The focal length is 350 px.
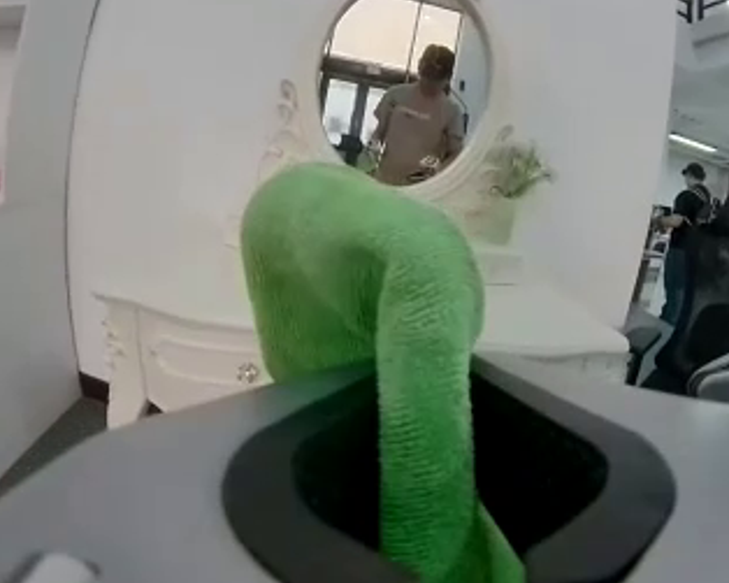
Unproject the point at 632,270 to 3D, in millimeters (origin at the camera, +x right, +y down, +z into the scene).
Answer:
(950, -22, 1045)

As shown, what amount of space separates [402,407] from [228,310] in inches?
22.14

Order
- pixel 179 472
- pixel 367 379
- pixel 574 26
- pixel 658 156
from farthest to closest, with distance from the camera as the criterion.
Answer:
pixel 658 156, pixel 574 26, pixel 367 379, pixel 179 472

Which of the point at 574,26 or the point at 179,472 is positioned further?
the point at 574,26

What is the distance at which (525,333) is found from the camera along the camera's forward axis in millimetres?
647

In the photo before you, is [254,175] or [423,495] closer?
[423,495]

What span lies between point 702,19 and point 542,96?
336.1 cm

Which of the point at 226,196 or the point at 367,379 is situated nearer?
the point at 367,379

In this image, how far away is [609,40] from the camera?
735 mm

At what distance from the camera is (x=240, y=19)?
2.468ft

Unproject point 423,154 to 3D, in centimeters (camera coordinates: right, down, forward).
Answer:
(15.7, -37.3, 89.9)

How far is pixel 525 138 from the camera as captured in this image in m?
0.84

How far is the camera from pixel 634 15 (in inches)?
27.44

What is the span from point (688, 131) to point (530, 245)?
5.42m

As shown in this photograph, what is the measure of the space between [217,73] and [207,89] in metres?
0.05

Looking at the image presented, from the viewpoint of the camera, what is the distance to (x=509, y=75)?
0.78 meters

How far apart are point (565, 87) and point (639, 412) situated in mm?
1090

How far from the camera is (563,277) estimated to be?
1.01 meters

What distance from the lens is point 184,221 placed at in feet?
3.13

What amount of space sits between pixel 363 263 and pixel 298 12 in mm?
970

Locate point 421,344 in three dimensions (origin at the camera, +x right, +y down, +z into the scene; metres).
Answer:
(0.013, 0.012, 0.082)

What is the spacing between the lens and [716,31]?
1560mm

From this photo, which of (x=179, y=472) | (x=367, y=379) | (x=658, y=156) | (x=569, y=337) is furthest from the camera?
(x=658, y=156)
